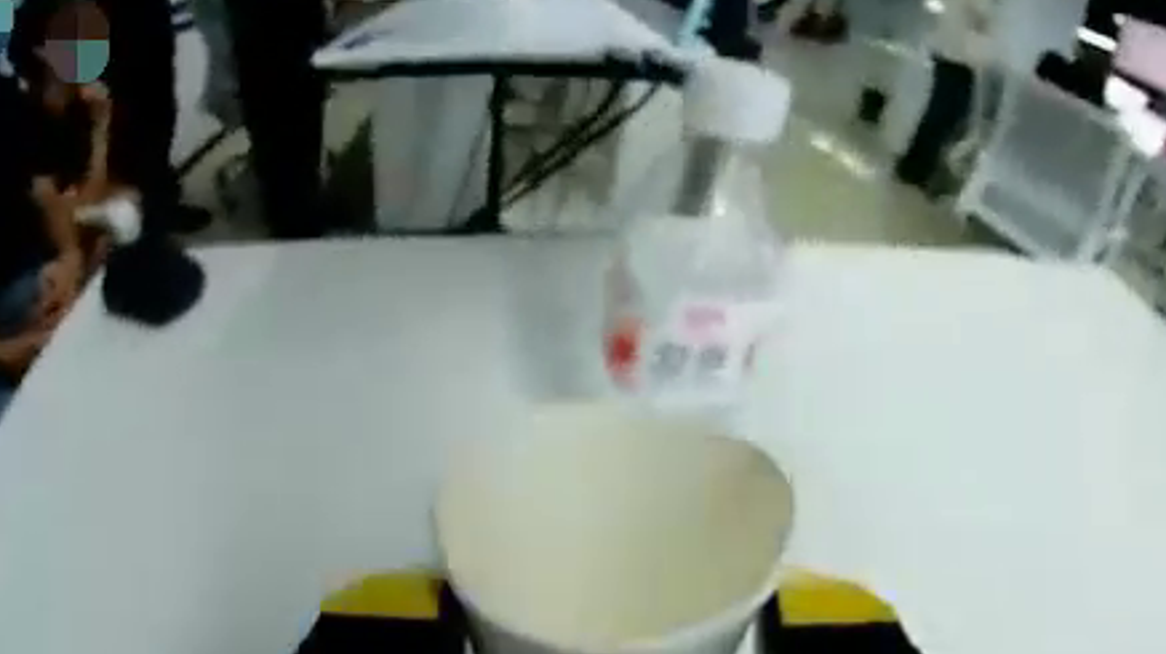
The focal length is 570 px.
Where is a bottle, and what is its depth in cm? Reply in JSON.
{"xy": [692, 278], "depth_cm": 17.4}
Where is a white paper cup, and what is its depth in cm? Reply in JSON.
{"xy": [615, 537], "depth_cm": 8.5}
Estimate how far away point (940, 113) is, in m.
2.620
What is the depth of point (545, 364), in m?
0.308
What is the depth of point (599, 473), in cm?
9.9
